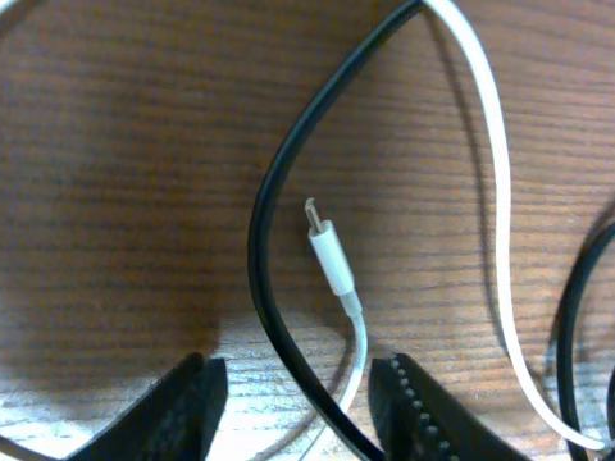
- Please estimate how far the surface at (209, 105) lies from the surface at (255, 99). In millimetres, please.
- roughly 11 mm
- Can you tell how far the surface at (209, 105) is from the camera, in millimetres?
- The surface at (209, 105) sits about 94 mm away.
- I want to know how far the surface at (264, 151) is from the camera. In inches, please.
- Depth: 3.9 in.
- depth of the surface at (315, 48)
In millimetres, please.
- Approximately 100 mm.
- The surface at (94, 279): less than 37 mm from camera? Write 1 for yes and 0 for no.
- 0
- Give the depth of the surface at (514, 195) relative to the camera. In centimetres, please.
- Close to 12.3 cm.
